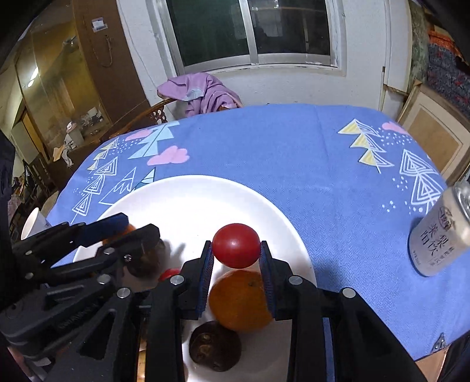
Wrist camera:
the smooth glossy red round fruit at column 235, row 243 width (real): 0.03 m
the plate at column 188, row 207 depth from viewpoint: 0.20 m
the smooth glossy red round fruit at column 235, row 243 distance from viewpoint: 0.11 m
